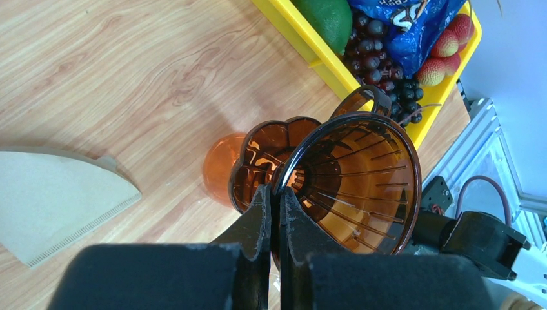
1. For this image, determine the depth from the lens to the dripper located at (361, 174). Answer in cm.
Approximately 18.6 cm.
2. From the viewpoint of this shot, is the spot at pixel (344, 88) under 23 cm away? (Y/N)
N.
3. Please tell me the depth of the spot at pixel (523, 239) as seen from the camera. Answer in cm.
Approximately 36.4 cm.
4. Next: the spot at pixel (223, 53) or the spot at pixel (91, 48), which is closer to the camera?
The spot at pixel (91, 48).
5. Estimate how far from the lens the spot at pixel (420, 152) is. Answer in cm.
Approximately 49.1 cm.
